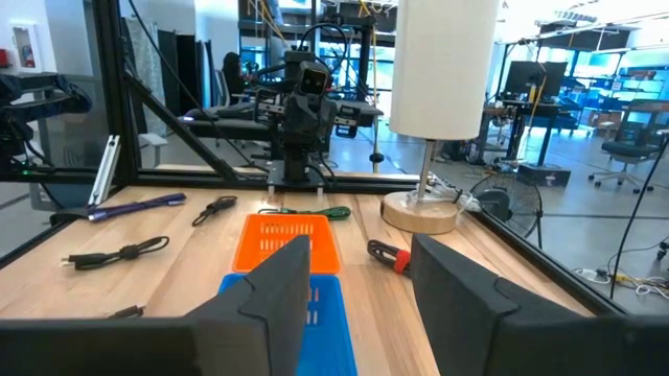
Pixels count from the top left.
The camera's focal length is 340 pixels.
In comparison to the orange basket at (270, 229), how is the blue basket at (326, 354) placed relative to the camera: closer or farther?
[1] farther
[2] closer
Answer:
2
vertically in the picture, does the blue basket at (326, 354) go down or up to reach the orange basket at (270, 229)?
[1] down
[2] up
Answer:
2
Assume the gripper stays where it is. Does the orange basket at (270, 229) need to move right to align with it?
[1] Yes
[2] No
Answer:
1
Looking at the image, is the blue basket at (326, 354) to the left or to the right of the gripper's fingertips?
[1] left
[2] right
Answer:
1
